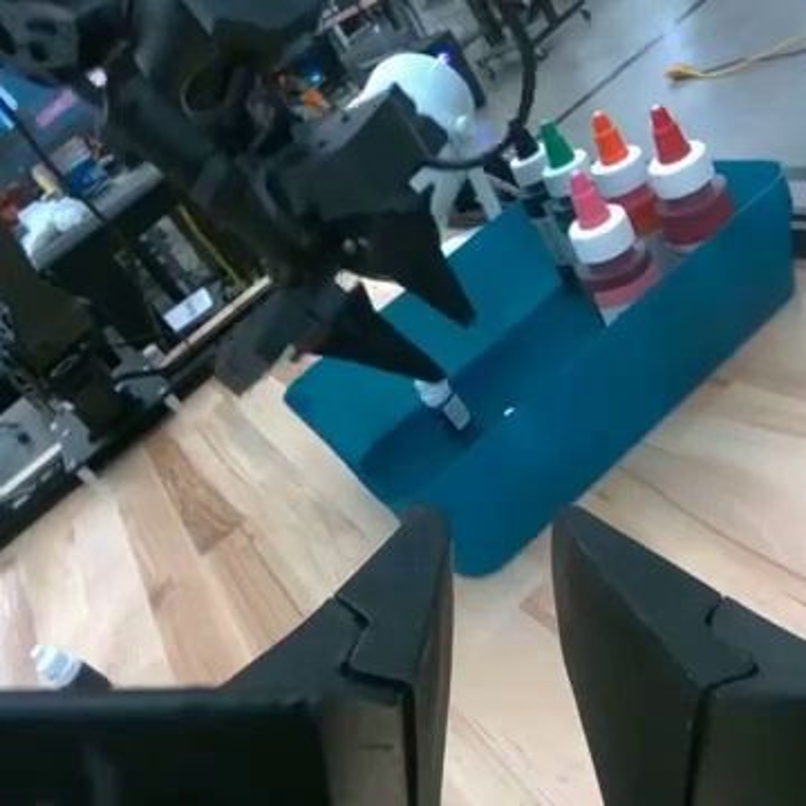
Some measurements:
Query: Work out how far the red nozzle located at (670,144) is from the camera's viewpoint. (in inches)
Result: 13.2
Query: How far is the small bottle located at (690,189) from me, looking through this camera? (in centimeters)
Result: 33.6
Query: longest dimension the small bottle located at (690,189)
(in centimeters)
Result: 6.5
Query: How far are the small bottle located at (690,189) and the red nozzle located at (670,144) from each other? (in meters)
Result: 0.023
